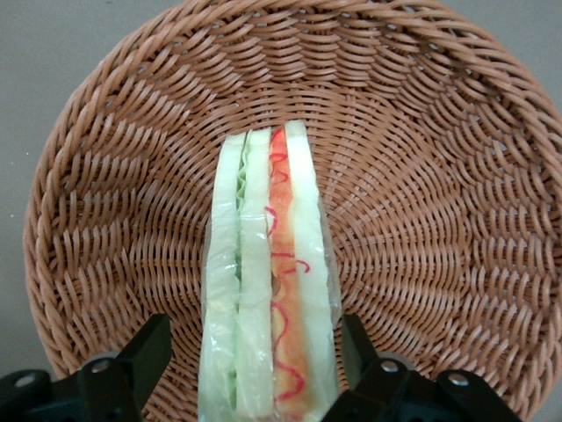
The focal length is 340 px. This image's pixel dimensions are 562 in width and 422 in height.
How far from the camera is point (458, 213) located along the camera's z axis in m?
0.211

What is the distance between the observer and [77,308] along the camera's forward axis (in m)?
0.195

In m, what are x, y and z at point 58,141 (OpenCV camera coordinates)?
(-0.112, -0.037, 0.169)

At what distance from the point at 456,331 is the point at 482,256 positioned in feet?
0.169

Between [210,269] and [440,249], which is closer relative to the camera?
[210,269]

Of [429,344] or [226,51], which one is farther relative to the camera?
[429,344]

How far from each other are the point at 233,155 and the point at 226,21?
65 mm

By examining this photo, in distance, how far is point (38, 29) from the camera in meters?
0.213

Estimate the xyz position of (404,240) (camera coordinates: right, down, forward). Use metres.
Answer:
(0.076, 0.016, 0.214)

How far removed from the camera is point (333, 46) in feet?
0.586

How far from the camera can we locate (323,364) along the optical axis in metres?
0.119

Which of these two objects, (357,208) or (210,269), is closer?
(210,269)

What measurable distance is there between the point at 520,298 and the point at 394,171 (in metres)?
0.100

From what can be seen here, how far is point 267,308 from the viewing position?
0.124 m

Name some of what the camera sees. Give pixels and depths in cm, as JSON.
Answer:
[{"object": "basket", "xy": [421, 176], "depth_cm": 20.7}, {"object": "sandwich", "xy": [268, 291], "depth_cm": 12.6}]

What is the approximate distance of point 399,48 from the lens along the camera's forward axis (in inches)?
6.62

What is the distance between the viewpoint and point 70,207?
0.183m

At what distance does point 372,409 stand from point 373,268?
14.2 centimetres
